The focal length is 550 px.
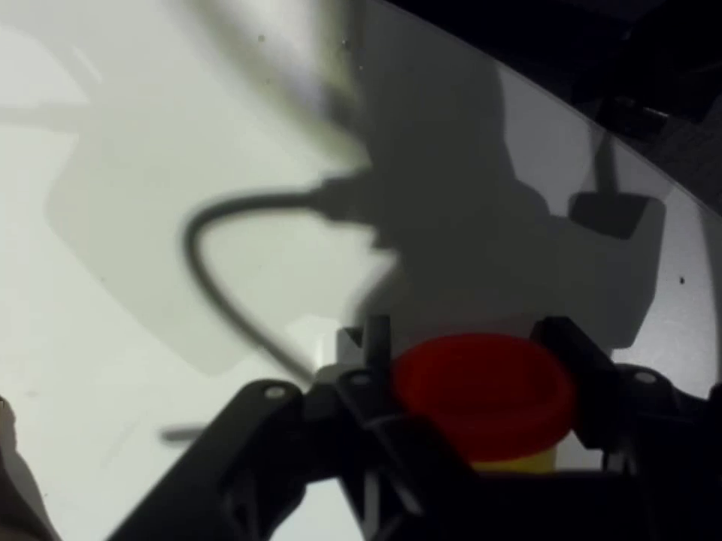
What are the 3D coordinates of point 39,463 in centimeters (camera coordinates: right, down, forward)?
(-12.8, 7.7, 22.2)

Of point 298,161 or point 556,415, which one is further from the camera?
point 298,161

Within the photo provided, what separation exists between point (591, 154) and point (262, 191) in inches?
3.79

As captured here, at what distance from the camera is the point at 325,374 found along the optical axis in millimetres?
183

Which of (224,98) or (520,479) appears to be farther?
(224,98)

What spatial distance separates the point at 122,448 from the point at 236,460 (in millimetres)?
140

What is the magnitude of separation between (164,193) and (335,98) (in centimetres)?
6.4

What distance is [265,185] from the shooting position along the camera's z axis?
17.1cm

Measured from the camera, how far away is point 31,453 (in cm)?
22.1

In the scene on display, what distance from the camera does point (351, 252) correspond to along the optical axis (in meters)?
0.172

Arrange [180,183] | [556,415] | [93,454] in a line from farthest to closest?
1. [93,454]
2. [180,183]
3. [556,415]

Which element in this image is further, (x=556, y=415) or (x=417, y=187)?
(x=417, y=187)

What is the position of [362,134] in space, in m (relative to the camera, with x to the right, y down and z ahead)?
(0.000, -0.040, 0.161)

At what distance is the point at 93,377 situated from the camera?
0.673ft

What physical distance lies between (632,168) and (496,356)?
6.3cm

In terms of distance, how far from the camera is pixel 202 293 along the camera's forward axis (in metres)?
0.187

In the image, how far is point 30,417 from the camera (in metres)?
0.216

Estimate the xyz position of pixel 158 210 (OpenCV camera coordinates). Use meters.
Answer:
(-0.066, -0.019, 0.181)

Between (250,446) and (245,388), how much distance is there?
0.84 inches

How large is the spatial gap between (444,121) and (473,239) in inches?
1.39

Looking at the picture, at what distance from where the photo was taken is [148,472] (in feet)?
0.700

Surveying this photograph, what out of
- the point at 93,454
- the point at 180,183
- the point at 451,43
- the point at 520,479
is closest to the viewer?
the point at 520,479

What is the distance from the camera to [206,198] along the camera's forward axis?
176 millimetres
